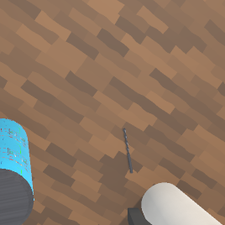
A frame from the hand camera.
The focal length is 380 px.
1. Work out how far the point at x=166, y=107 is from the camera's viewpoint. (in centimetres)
About 43.8 centimetres
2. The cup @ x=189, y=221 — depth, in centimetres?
About 37.2 centimetres
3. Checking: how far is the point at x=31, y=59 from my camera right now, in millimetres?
About 386 millimetres
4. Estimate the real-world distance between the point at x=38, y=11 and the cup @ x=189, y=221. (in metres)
About 0.250 metres
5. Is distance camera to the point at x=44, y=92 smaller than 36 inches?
Yes
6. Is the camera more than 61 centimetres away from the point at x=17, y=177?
No
